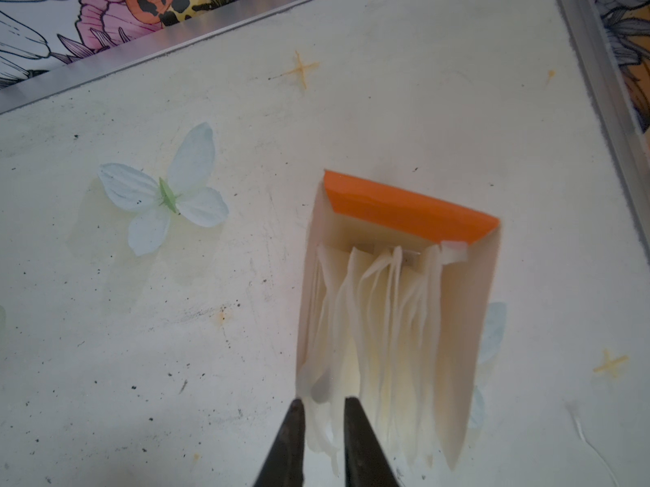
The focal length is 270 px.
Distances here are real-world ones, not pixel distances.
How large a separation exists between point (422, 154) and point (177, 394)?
0.261m

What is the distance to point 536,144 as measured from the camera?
0.209 meters

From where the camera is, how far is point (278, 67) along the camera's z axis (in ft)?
0.768

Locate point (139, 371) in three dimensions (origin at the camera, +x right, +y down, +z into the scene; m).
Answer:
(-0.150, 0.097, 0.216)

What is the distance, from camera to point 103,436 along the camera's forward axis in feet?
0.697

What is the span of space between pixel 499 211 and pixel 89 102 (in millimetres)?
352

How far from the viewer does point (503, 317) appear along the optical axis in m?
0.197

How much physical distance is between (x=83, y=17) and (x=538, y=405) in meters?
0.463

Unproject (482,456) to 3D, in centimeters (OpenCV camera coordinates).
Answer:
(11.2, 14.2, 18.7)

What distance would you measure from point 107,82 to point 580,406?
1.460 ft

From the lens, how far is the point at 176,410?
20.9 cm

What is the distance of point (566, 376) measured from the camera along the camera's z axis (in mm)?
189

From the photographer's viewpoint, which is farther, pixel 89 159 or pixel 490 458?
pixel 89 159

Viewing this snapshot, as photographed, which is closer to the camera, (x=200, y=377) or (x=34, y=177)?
(x=200, y=377)

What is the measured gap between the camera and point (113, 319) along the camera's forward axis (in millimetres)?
223

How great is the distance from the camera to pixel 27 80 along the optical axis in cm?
27.2

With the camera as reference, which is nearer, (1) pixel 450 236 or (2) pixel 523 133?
(1) pixel 450 236
